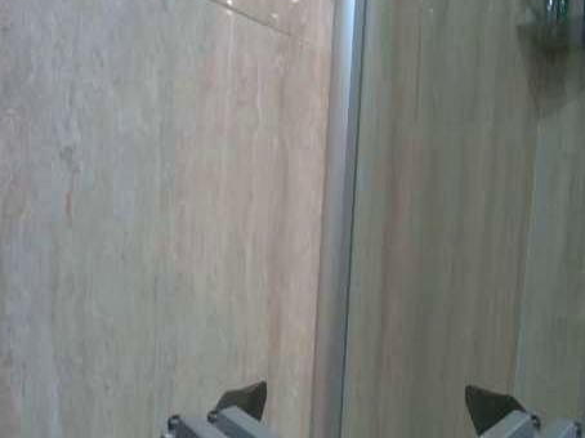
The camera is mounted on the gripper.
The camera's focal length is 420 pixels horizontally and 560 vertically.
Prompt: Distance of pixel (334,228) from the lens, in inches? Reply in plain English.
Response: In camera coordinates, pixel (334,228) has a depth of 25.4 in.

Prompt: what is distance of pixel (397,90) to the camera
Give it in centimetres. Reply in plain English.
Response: The distance between the lens and pixel (397,90) is 60.9 cm.

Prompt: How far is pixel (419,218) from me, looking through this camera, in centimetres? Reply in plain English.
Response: The estimated depth of pixel (419,218) from the camera is 56.8 cm.

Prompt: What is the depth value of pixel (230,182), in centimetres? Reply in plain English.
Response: Pixel (230,182) sits 57.0 cm from the camera.

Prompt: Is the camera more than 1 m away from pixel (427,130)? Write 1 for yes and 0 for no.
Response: 0

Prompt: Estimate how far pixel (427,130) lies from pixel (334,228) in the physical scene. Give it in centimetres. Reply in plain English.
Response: From pixel (334,228) to pixel (427,130) it is 17.7 cm.

